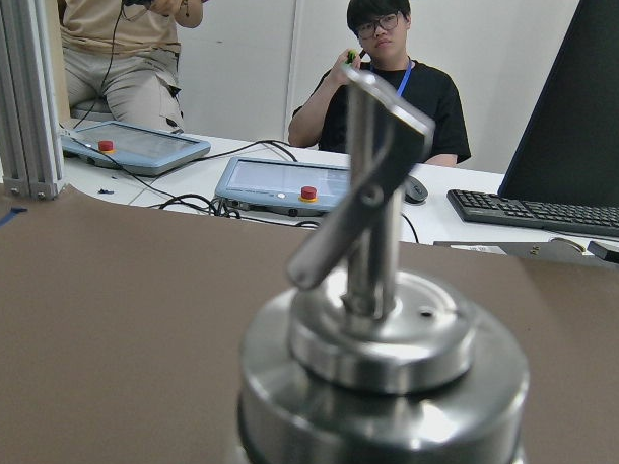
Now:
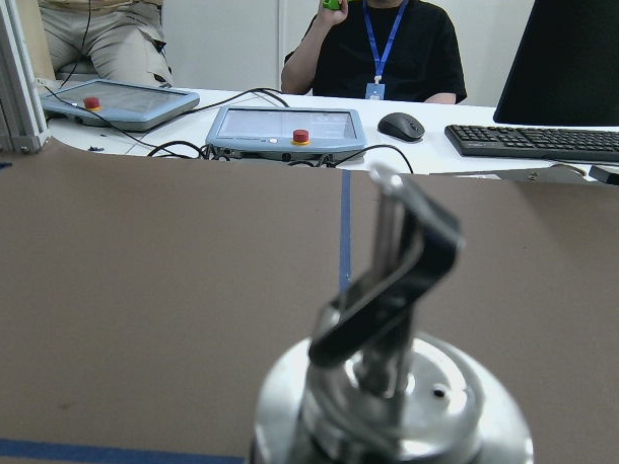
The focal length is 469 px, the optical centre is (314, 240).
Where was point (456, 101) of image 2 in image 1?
[456, 163]
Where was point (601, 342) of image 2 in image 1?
[606, 437]
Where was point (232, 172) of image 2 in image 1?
[243, 230]
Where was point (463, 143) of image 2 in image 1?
[465, 209]
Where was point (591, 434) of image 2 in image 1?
out of view
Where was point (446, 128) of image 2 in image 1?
[449, 192]
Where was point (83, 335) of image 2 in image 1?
[91, 401]
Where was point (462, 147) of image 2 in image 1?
[464, 213]
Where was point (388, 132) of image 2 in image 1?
hidden
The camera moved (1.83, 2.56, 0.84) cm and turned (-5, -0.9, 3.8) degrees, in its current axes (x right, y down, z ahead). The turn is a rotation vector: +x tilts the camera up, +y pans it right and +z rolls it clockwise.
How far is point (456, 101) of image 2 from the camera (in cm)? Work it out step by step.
Same point in image 1: (456, 163)
Lens distortion: small
With the camera's turn undone = (456, 163) rotated by (5, 0.9, -3.8) degrees = (460, 110)
Shift in y = 110 - 101 = 9 px, too small to triangulate
Depth by eye ≈ 154.0 cm
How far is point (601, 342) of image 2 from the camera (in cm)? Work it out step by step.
Same point in image 1: (606, 437)
Lens distortion: small
With the camera's turn undone = (606, 437) rotated by (5, 0.9, -3.8) degrees = (618, 373)
Shift in y = 373 - 342 = 31 px
Pixels from centre = 373 - 240 = 133 px
Depth = (focal length * move down - pixels from centre * move ahead) / shift = (469 * 2.56 - 133 * 0.84) / 31 = (1200.64 - 111.72) / 31 = 1088.92 / 31 = 35.1 cm
